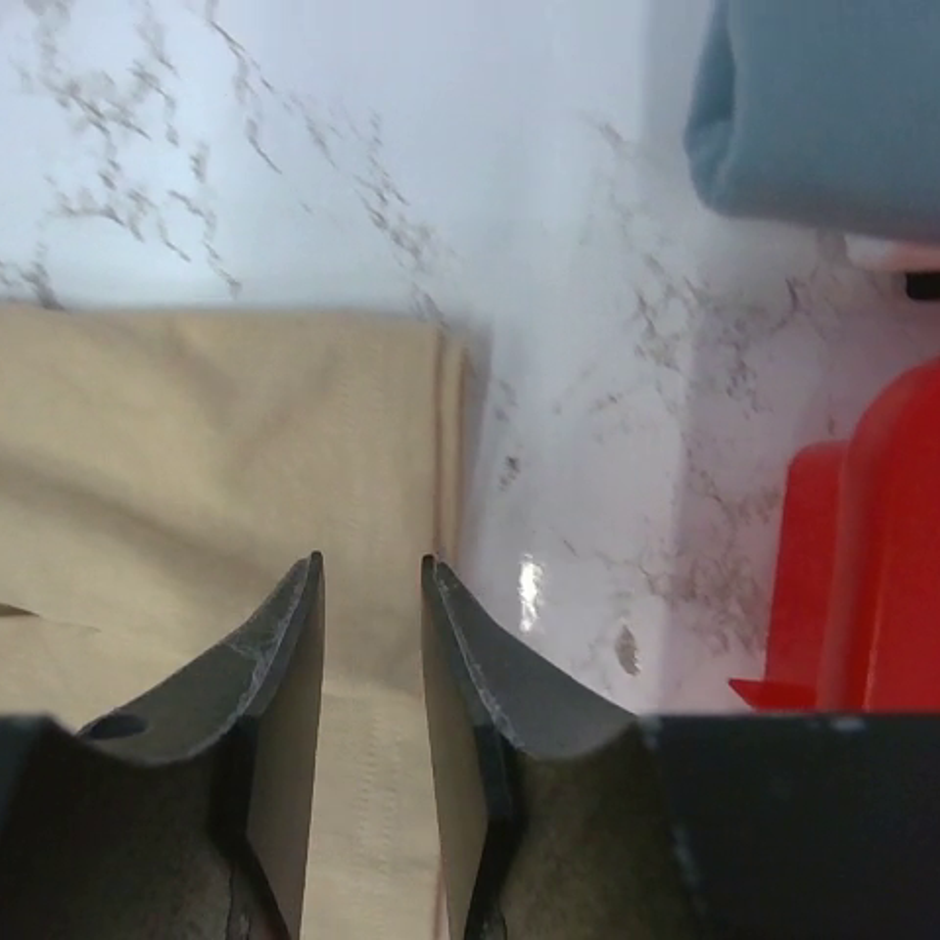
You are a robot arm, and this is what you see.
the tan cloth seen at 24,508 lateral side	Left
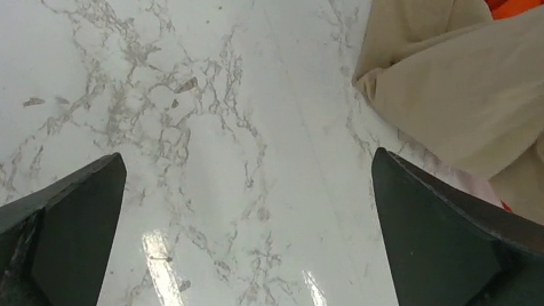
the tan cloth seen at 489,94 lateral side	Right
